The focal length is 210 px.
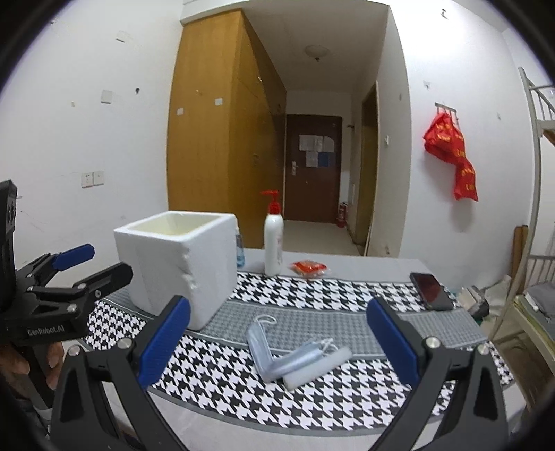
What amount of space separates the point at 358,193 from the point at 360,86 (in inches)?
64.07

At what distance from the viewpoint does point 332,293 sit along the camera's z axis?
0.43m

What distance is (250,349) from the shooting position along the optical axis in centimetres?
27.4

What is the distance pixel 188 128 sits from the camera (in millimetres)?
1426

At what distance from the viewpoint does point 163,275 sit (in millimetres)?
286

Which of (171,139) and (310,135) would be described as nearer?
(171,139)

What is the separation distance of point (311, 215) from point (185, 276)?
3847mm

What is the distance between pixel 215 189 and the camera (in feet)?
5.06

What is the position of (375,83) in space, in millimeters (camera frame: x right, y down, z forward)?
(1024, -1604, 1629)

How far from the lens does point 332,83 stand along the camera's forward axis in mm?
2870

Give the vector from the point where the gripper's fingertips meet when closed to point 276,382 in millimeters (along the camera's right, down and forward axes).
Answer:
(-3, 152, 99)

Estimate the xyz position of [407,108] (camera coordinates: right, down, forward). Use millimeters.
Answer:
(891, -879, 1065)

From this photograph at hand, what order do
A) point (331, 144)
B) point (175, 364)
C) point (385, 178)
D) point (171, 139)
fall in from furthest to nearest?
point (331, 144), point (385, 178), point (171, 139), point (175, 364)

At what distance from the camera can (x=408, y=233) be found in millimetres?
1261

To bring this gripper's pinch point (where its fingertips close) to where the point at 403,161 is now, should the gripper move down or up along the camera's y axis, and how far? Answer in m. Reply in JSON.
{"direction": "up", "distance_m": 0.567}

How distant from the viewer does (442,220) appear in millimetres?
1172

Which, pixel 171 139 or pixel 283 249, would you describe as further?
pixel 283 249

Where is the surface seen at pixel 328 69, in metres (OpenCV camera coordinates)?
(0.746, -2.449, 2.358)

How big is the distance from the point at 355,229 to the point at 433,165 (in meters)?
1.87

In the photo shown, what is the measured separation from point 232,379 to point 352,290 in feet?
1.05

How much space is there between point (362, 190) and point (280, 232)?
2.54 metres

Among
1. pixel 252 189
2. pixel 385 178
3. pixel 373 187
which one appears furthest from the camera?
pixel 373 187

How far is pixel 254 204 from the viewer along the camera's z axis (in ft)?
7.28

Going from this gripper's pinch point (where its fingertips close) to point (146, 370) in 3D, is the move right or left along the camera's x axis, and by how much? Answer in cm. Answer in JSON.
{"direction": "left", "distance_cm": 5.2}

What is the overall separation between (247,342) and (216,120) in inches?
60.72

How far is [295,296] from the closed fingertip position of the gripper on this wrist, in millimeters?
313

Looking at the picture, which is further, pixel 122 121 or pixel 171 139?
pixel 171 139
